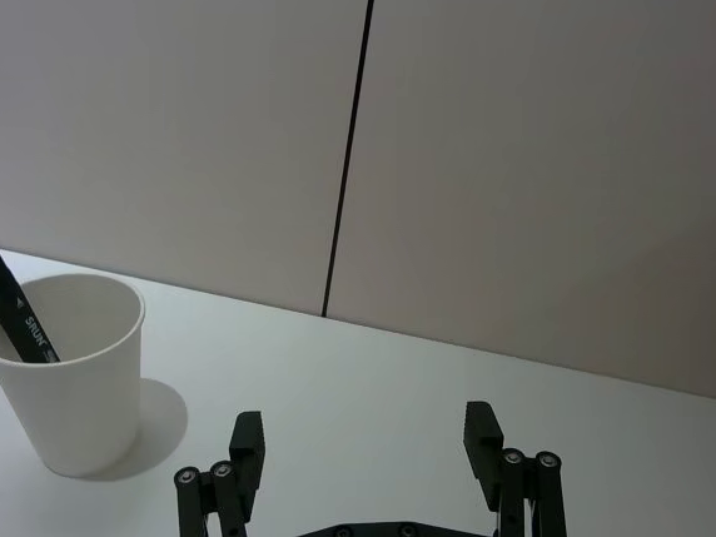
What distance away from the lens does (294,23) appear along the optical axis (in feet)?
1.187

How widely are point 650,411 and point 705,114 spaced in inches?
10.81

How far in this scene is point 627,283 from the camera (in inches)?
17.18

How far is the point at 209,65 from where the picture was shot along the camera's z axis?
38.7cm

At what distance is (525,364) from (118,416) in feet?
1.214

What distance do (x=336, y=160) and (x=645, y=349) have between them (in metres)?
0.344

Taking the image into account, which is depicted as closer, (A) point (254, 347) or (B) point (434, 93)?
(B) point (434, 93)

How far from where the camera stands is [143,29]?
1.241 ft

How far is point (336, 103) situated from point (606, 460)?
37.2 cm

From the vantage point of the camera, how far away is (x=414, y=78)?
14.59 inches

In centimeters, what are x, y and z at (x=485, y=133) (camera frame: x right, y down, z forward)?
(9.8, -10.5, 38.4)

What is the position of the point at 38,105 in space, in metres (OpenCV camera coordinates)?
(-0.277, -0.141, 0.423)

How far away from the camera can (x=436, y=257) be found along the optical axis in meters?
0.450

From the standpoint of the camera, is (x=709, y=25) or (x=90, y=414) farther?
(x=709, y=25)

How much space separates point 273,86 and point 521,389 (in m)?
0.348

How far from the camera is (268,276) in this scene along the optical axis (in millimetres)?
488

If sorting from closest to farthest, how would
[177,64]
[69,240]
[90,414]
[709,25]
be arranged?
[90,414] → [709,25] → [177,64] → [69,240]

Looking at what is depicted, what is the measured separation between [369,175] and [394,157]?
2.7 cm

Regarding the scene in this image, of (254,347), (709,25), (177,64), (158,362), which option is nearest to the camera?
(709,25)

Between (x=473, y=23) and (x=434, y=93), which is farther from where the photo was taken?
(x=434, y=93)

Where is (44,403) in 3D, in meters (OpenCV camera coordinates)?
(-0.174, 0.075, 0.268)

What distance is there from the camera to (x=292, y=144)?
41.2 cm

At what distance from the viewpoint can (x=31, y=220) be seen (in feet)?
1.604
